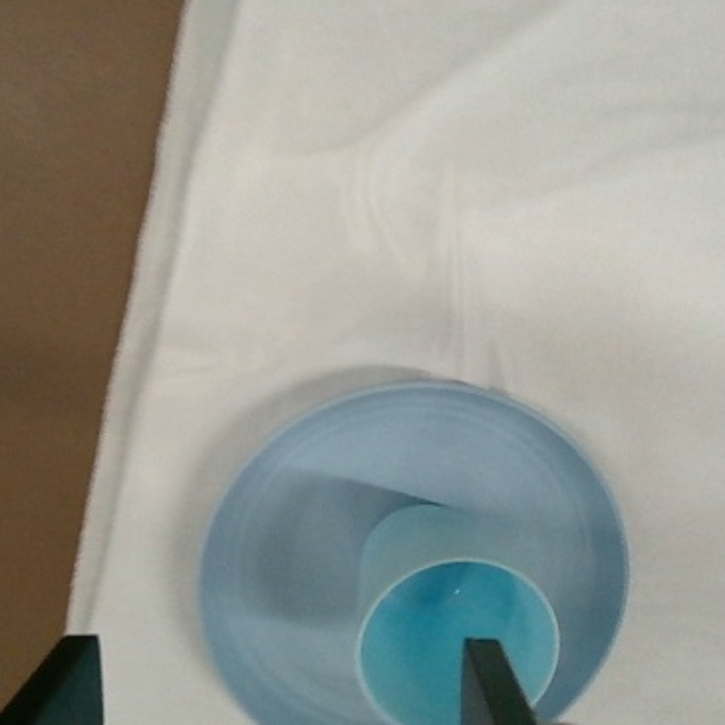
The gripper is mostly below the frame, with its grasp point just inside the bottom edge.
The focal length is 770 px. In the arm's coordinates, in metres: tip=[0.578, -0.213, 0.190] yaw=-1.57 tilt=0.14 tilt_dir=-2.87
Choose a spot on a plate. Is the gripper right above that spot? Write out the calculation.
Plate: pixel (283, 575)
Where the gripper would land: (288, 448)
Error right in the picture ~ -0.005 m
Error up in the picture ~ -0.061 m
Picture right, in the arm's axes = (cos(yaw), sin(yaw)) = (cos(-1.57), sin(-1.57)) = (0.001, -1.000)
Picture up, in the arm's axes = (-sin(yaw), cos(yaw)) = (1.000, 0.001)
Move = error right * picture right + error up * picture up = -0.005 * (0.001, -1.000) + (-0.061) * (1.000, 0.001) = (-0.061, 0.005) m
Target = tip + move = (0.578, -0.213) + (-0.061, 0.005) = (0.517, -0.208) m
Length of the move = sqrt((-0.061)**2 + 0.005**2) = 0.061 m
Lined up (within 0.02 m)? 0.061 >= 0.02, so no
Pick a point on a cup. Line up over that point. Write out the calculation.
Cup: pixel (441, 638)
Where the gripper would land: (288, 448)
Error right in the picture ~ 0.067 m
Error up in the picture ~ -0.085 m
Picture right, in the arm's axes = (cos(yaw), sin(yaw)) = (cos(-1.57), sin(-1.57)) = (0.001, -1.000)
Picture up, in the arm's axes = (-sin(yaw), cos(yaw)) = (1.000, 0.001)
Move = error right * picture right + error up * picture up = 0.067 * (0.001, -1.000) + (-0.085) * (1.000, 0.001) = (-0.085, -0.067) m
Target = tip + move = (0.578, -0.213) + (-0.085, -0.067) = (0.493, -0.280) m
Length of the move = sqrt((-0.085)**2 + (-0.067)**2) = 0.108 m
Already lined up (within 0.02 m)? 0.108 >= 0.02, so no
